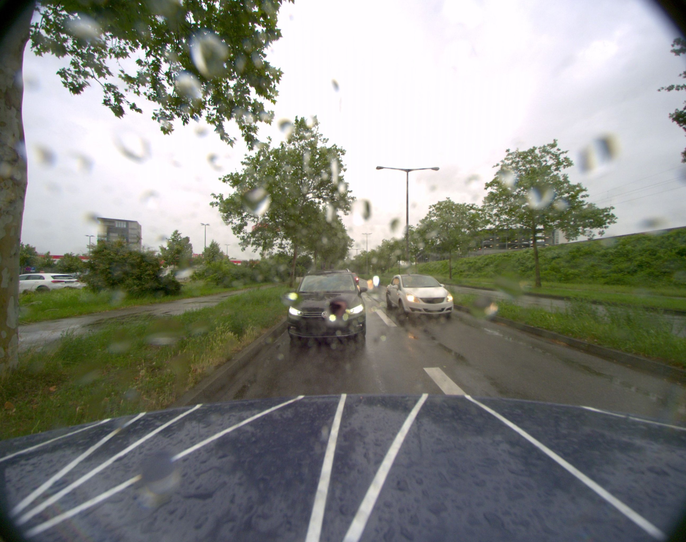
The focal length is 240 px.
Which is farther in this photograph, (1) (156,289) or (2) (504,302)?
(1) (156,289)

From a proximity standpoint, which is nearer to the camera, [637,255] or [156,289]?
[156,289]

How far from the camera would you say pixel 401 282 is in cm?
1007

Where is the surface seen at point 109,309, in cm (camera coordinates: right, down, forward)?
(-1019, 156, 1045)

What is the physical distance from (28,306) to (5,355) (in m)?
11.3

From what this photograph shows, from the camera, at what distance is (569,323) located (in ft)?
19.8

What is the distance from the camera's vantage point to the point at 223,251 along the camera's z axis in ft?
117

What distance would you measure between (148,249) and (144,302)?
152 inches

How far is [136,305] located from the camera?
11.6 metres

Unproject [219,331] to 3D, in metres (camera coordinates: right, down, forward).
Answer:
(-2.77, 1.28, 5.32)

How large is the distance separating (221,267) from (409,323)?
1947 cm

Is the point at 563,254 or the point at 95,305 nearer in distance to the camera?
the point at 95,305

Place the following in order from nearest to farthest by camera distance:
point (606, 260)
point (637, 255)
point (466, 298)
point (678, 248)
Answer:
point (466, 298), point (678, 248), point (637, 255), point (606, 260)

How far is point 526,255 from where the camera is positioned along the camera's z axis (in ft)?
132

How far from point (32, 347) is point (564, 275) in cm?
3930

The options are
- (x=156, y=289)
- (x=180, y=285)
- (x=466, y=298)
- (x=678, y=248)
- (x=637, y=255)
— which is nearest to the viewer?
(x=466, y=298)

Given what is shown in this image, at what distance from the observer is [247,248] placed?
58.0 feet

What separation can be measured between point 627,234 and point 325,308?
144 ft

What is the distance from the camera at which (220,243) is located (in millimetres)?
35385

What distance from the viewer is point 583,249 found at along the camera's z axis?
30.4 m

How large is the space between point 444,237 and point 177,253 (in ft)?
111

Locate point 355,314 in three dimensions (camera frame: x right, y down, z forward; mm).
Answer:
(251, 883, 5259)

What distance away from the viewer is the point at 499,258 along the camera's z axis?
48142 millimetres
